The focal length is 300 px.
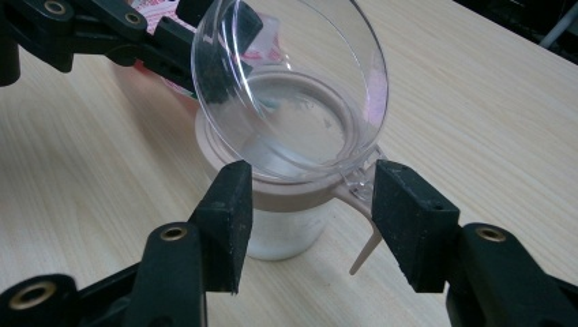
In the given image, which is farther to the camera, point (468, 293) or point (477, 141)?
point (477, 141)

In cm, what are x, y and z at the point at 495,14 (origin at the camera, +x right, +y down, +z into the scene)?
(121.1, -87.2, 171.9)

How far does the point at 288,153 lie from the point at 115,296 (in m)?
0.07

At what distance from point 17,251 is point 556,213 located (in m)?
0.39

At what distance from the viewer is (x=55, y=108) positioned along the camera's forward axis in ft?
0.80

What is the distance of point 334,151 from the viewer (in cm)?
11.7

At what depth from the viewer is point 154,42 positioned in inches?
6.47

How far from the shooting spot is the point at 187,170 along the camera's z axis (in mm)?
224

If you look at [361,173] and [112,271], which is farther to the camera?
[112,271]

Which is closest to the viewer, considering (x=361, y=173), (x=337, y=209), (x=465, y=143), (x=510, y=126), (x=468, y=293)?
(x=468, y=293)

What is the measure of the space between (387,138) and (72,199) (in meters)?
0.25

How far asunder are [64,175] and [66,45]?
4.12 inches

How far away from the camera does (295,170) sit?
111 millimetres

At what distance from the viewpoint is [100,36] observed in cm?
15.2

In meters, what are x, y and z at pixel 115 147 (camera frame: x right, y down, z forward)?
(-0.134, -0.012, 0.228)

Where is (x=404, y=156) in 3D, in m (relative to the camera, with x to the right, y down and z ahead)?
(0.100, -0.006, 0.256)

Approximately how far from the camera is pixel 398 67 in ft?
1.08

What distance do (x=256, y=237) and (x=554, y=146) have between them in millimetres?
304

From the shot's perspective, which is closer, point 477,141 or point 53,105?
point 53,105

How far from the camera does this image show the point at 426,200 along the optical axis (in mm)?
75

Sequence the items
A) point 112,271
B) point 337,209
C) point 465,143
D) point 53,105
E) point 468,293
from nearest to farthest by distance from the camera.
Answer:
1. point 468,293
2. point 112,271
3. point 337,209
4. point 53,105
5. point 465,143

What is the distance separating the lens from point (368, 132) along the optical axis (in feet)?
0.41

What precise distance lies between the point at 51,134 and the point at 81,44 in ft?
0.39
